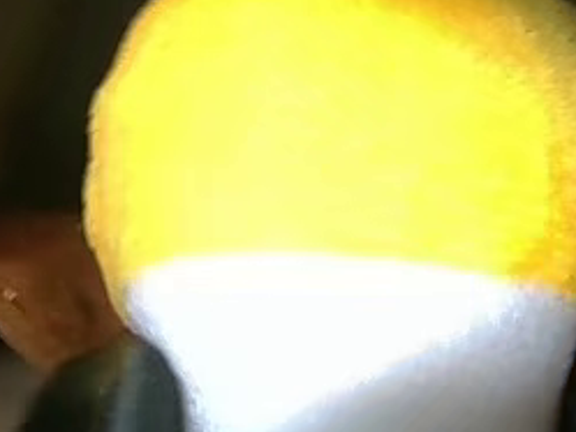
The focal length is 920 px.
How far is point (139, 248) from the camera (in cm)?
8.2
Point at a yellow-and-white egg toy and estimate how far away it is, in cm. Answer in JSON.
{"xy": [364, 169], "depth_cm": 7.2}
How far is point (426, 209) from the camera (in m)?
0.071
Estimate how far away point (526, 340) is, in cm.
7.4
